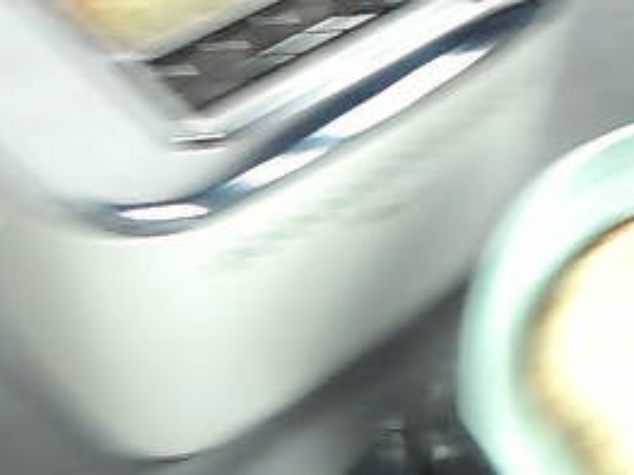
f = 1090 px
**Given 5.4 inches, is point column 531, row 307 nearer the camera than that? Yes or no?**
No

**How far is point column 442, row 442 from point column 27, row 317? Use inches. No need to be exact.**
8 inches

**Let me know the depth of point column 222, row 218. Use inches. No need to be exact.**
14 inches

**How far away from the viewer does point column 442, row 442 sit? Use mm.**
508 millimeters

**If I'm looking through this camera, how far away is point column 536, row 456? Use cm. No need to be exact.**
30 centimeters

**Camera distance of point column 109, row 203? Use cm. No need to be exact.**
36 centimeters

